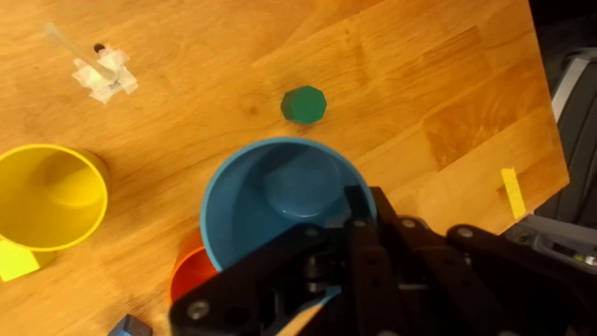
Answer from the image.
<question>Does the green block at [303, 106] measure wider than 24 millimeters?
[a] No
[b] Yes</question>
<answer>b</answer>
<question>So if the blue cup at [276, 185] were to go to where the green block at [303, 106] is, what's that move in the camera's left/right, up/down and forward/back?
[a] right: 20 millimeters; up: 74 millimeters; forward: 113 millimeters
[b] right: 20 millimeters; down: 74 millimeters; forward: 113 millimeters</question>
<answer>a</answer>
